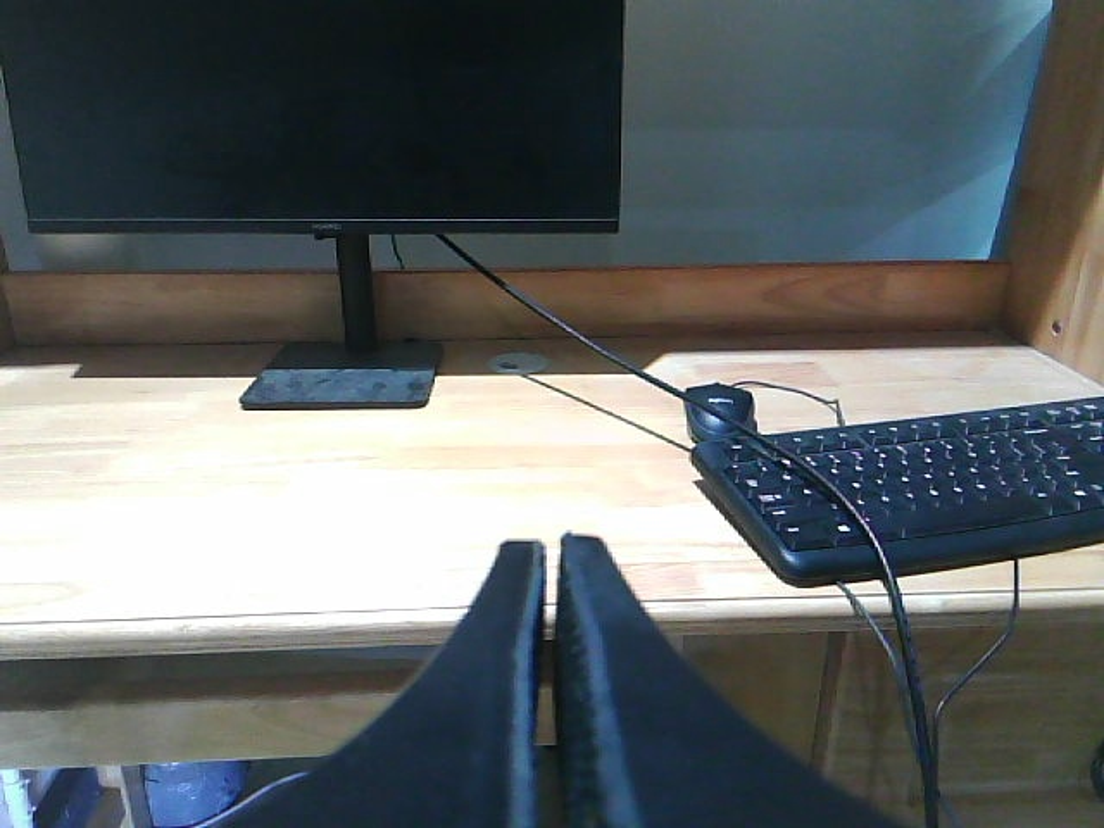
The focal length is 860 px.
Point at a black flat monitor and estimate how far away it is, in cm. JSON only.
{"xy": [313, 112], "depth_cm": 75.4}
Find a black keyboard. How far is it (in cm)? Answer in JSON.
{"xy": [932, 485], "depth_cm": 59.7}
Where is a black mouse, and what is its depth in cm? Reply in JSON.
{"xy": [723, 409], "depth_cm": 71.7}
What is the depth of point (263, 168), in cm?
77.0
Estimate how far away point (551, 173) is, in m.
0.778
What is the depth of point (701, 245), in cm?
144.7
